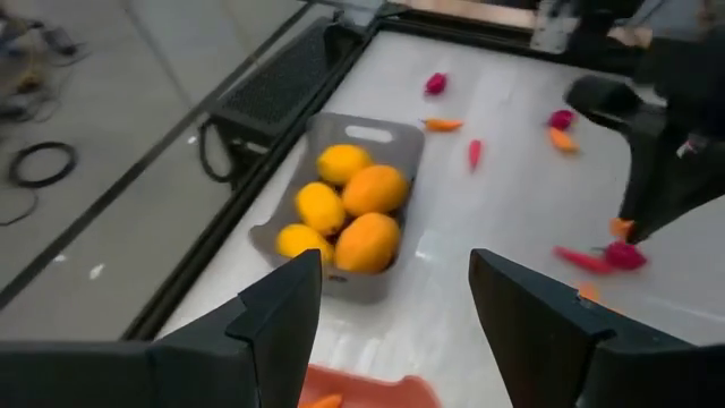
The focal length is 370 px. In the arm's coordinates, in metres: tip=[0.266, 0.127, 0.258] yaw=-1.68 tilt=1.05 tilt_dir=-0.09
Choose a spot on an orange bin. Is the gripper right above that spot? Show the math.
Orange bin: at (368, 392)
Going straight down, the gripper lands: below the image
Gap right in the image ≈ -0.015 m
Gap up in the image ≈ 0.023 m
Image right, in the arm's axes = (cos(yaw), sin(yaw)) = (cos(-1.68), sin(-1.68)) = (-0.109, -0.994)
Image up, in the arm's axes = (-sin(yaw), cos(yaw)) = (0.994, -0.109)
Move = gap right × image right + gap up × image up = -0.015 × (-0.109, -0.994) + 0.023 × (0.994, -0.109) = (0.024, 0.012) m
New position = tip + move = (0.266, 0.127) + (0.024, 0.012) = (0.290, 0.139) m
Distance to move = √(0.024² + 0.012²) = 0.027 m
Lined up (within 0.02 m)? 0.027 ≥ 0.02, so no
